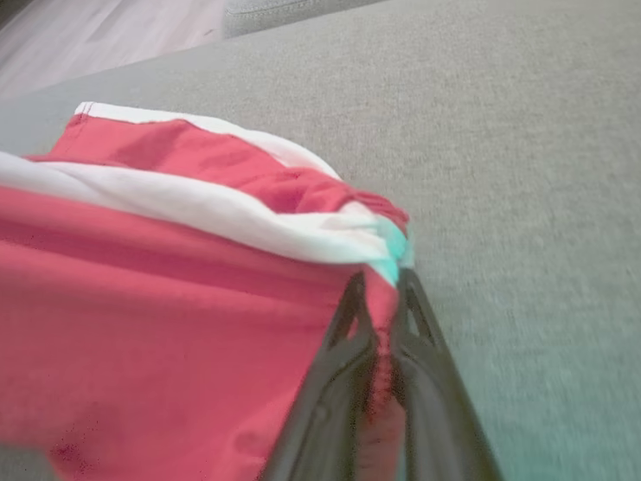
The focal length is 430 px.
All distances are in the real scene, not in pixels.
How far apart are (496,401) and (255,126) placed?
0.204 meters

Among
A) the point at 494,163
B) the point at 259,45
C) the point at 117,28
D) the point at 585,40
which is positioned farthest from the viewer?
the point at 117,28

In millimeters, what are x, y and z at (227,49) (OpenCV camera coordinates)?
(-76, -159, 371)

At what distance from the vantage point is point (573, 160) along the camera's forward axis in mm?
178

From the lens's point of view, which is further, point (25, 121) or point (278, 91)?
point (25, 121)

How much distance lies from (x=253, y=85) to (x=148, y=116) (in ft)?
0.243

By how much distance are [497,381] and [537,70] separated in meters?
0.174

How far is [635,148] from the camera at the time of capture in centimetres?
17.2

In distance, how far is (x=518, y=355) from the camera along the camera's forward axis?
142 millimetres

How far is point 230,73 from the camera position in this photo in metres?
0.328

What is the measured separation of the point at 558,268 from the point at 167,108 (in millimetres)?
281

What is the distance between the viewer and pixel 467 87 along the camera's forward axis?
0.751 feet

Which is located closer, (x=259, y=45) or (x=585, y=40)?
(x=585, y=40)

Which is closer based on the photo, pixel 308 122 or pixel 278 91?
pixel 308 122

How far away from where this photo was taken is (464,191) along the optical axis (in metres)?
0.187

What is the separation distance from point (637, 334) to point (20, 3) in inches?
124.55

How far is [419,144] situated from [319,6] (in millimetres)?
362

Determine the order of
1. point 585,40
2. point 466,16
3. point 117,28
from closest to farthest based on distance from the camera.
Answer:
point 585,40, point 466,16, point 117,28

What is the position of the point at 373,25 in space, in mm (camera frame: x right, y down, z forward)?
(39, -160, 316)

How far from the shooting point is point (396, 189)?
0.200 m

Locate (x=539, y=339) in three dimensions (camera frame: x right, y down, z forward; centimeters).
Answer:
(7.8, 3.5, 14.2)

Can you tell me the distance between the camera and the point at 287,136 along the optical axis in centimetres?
25.0

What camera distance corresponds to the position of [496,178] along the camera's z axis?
0.186m
